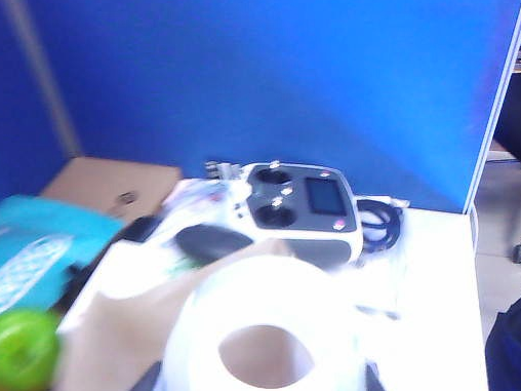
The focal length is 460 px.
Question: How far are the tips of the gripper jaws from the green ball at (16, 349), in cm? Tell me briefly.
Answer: Around 39.4 cm, I'd say.

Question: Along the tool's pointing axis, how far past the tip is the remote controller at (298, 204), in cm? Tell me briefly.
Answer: About 39.9 cm along the axis.

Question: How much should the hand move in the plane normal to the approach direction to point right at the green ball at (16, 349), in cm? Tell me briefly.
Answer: Go 23.8 cm left and 23.3 cm down.

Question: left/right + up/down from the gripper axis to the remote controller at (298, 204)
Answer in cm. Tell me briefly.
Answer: It's 0.4 cm left and 20.4 cm down.

